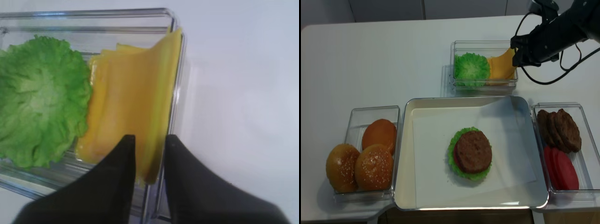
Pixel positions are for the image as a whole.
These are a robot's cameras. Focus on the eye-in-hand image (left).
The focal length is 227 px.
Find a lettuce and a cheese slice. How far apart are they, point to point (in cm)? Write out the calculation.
Lettuce: at (42, 97), depth: about 21.4 cm
Cheese slice: at (135, 102), depth: about 16.5 cm
Difference across the image: about 9.0 cm
Depth difference = 21.4 - 16.5 = 4.9 cm
Straight-line distance = sqrt(difference across the image^2 + depth difference^2) = sqrt(9.0^2 + 4.9^2) = 10.2 cm
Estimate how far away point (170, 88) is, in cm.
12.7
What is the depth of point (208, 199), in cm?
5.9
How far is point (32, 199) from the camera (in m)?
0.24
